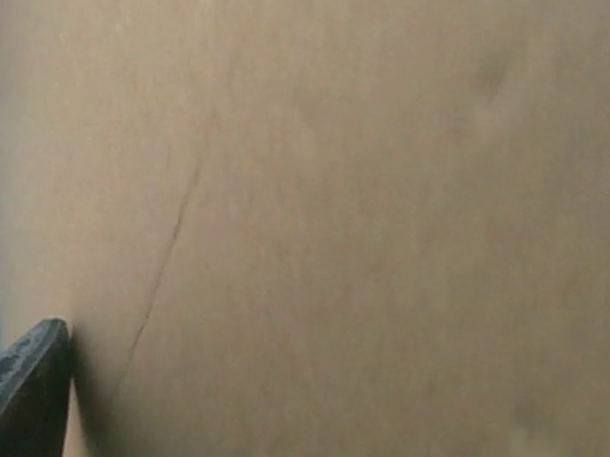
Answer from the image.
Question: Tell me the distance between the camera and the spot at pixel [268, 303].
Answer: Close to 0.083 m.

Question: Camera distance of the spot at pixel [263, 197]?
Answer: Approximately 0.084 m.

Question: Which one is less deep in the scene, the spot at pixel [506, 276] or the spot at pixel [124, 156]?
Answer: Going with the spot at pixel [506, 276].

